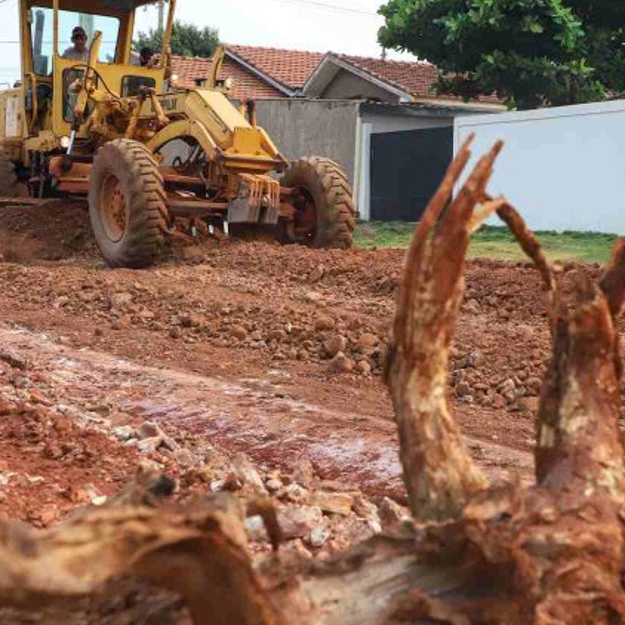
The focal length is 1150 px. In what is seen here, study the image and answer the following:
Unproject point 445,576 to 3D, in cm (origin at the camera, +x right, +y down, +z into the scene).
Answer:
(22, 44, 190)

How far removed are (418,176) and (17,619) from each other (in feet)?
69.5

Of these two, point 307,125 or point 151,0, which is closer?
point 151,0

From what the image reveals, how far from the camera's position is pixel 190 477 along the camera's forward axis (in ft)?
15.4

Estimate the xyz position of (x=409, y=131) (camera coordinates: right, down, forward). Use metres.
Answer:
(1.95, -3.65, 23.12)

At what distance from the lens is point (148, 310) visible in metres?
9.61

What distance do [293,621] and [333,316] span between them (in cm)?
716

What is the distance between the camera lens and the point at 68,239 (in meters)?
14.2

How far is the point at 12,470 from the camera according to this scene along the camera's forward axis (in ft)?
15.7

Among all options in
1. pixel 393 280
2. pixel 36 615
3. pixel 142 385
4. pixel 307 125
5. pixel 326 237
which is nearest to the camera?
pixel 36 615

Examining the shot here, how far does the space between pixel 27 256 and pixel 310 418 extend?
8485 mm

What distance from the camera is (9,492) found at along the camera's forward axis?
173 inches

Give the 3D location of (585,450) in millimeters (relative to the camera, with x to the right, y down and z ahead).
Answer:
(502, 255, 2126)

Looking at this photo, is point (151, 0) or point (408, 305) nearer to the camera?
point (408, 305)

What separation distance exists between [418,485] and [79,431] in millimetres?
3719

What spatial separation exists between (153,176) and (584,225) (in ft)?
29.0

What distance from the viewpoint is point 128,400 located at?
21.7 ft

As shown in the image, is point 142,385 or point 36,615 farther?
point 142,385

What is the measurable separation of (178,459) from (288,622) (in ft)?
11.9

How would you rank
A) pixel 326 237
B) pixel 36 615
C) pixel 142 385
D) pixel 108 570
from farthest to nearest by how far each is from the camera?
pixel 326 237
pixel 142 385
pixel 36 615
pixel 108 570

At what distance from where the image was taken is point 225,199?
12.8 metres

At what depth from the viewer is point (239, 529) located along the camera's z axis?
166cm

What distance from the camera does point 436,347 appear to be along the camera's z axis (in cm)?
216
